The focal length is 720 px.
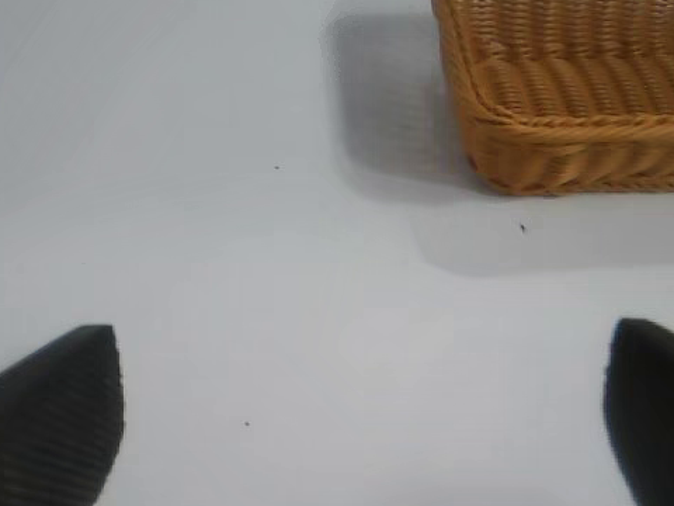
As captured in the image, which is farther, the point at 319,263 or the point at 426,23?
the point at 426,23

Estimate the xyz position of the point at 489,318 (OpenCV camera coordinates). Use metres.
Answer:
(0.088, 0.038, 0.417)

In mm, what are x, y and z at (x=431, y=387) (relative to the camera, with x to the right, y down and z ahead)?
(51, 72, 391)

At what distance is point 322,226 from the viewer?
0.452m

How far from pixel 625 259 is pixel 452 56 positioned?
16.3 centimetres

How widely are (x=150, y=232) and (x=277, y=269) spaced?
8.2cm

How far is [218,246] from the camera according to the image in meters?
0.441

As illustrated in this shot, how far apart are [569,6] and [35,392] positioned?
509 mm

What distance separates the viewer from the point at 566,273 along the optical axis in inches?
17.10

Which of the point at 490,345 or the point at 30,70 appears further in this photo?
the point at 30,70

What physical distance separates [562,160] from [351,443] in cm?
19.9

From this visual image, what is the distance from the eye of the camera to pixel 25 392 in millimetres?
97

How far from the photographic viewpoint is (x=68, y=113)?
1.656ft

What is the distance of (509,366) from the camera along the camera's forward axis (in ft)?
1.310

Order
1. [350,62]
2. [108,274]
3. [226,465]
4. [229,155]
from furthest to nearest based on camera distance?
[350,62] → [229,155] → [108,274] → [226,465]

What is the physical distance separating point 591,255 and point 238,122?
0.823 ft

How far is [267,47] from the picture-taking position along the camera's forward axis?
21.85 inches

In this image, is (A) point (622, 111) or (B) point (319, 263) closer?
(B) point (319, 263)

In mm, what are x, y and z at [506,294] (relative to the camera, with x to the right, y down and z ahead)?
(100, 24, 426)

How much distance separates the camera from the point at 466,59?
0.419 meters

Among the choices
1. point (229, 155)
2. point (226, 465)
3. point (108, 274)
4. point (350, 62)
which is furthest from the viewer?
point (350, 62)

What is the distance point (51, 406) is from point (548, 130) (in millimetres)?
332

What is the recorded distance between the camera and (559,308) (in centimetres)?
42.1
